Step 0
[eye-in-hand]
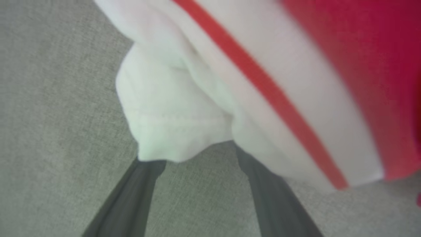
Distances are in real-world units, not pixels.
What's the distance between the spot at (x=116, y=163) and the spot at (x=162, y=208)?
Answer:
Around 4.1 cm
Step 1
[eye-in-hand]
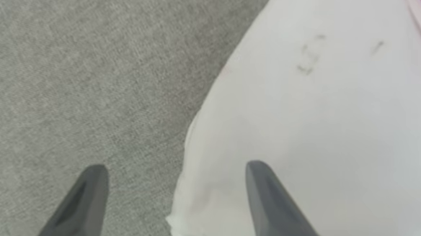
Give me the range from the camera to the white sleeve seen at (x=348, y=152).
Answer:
Around 12.8 cm
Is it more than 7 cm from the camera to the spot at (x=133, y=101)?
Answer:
Yep
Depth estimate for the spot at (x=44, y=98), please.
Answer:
Around 15.1 cm
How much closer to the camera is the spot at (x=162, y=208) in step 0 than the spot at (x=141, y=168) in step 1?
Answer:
4.0 cm
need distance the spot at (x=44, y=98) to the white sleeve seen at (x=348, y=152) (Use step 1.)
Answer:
Around 12.6 cm
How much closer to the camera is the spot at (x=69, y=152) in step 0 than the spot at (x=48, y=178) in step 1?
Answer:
4.8 cm
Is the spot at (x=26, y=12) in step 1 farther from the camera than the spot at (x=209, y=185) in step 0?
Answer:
Yep
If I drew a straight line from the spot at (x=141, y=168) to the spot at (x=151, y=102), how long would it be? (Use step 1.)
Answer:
Around 2.7 cm
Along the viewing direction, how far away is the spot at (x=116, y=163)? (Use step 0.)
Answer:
Around 9.8 cm
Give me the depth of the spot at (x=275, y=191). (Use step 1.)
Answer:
Around 9.1 cm
